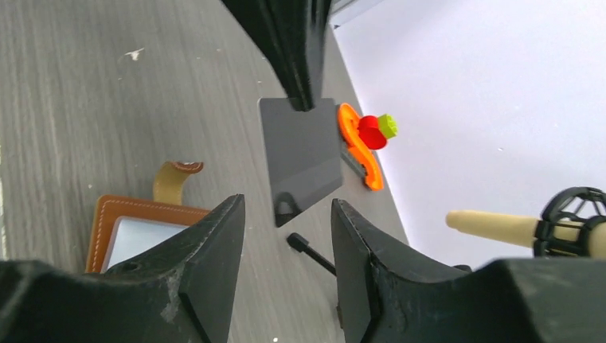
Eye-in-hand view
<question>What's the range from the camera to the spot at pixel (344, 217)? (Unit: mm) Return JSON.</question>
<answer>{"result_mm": 114}</answer>
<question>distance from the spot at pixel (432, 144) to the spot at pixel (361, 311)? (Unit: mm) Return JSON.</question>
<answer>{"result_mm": 740}</answer>
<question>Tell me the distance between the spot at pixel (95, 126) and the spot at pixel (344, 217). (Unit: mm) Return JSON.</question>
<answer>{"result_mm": 202}</answer>
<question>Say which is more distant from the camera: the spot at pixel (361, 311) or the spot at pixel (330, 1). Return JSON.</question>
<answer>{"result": "spot at pixel (330, 1)"}</answer>
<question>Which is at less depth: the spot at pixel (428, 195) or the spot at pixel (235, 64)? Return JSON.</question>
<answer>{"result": "spot at pixel (235, 64)"}</answer>
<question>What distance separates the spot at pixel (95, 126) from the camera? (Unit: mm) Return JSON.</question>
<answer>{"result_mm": 232}</answer>
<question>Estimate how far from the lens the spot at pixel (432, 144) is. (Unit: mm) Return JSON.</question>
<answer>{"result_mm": 763}</answer>
